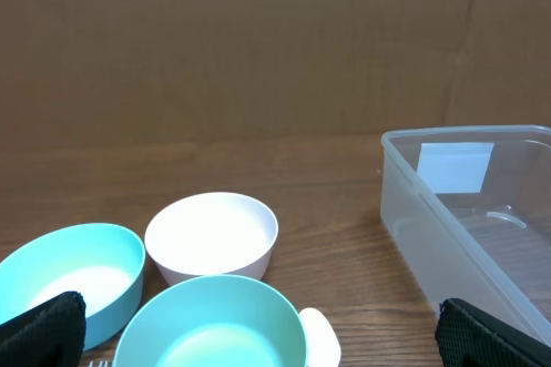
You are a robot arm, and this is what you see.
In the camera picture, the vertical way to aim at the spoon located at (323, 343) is down.
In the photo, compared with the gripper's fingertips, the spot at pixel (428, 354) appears lower.
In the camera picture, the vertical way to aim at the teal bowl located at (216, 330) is down.
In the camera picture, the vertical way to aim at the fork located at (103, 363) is down.
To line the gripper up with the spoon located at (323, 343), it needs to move 5 cm right.
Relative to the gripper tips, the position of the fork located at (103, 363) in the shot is lower.
